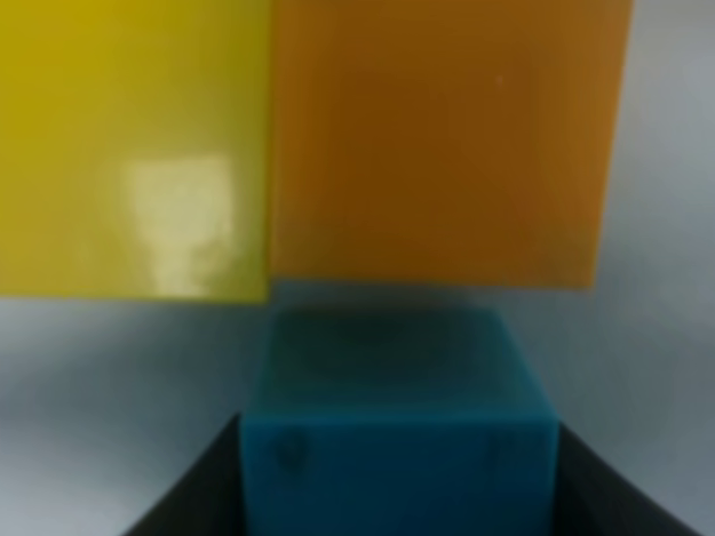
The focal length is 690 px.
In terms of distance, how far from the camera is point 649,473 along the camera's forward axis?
0.368 feet

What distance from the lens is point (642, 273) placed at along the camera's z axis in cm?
12.2

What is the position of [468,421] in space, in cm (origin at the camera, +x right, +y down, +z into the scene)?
(1.5, 2.1, 9.5)

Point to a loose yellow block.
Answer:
(128, 143)

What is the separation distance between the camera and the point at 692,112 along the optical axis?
116mm

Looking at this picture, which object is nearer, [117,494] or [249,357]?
[117,494]

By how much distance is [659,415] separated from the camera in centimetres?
11.0

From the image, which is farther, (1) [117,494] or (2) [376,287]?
(2) [376,287]

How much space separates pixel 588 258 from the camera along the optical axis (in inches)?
4.22

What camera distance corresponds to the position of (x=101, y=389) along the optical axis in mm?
126

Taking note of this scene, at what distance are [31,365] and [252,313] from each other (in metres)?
0.041

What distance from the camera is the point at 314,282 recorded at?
0.404ft

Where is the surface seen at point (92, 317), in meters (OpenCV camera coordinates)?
(-0.047, 0.009, 0.123)

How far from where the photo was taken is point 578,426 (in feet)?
0.426

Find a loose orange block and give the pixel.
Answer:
(447, 143)

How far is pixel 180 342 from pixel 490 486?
0.198 ft

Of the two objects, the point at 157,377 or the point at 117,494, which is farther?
the point at 157,377
